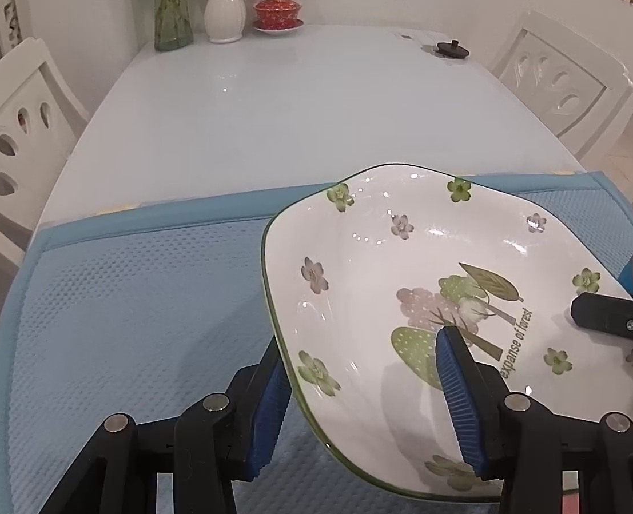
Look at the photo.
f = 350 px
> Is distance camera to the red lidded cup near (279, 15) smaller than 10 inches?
No
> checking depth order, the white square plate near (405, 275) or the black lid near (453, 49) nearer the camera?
The white square plate
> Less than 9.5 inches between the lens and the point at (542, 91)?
No
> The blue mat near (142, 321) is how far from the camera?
9.6 inches
